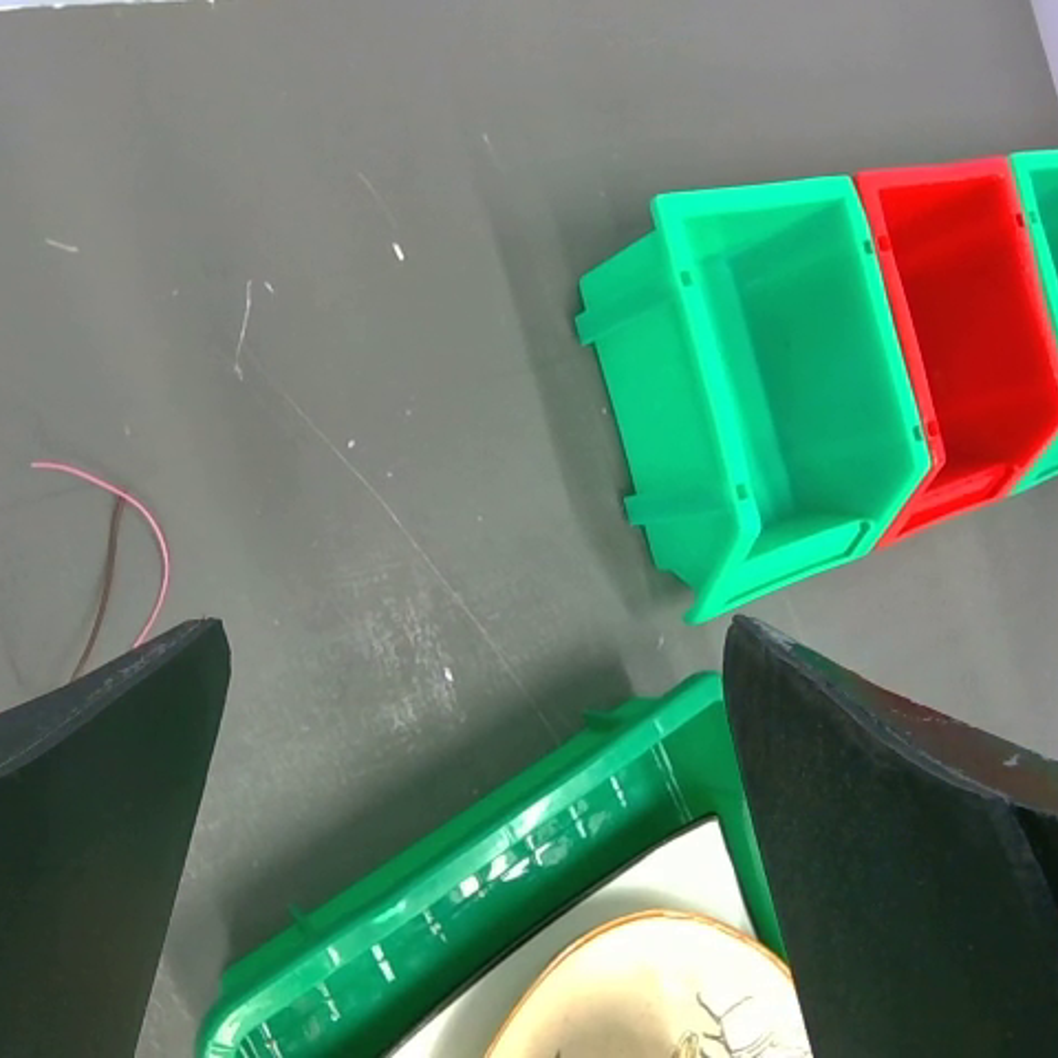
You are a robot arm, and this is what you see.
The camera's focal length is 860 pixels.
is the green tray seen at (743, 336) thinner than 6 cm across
no

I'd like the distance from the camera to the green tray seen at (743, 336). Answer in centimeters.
about 45.7 cm

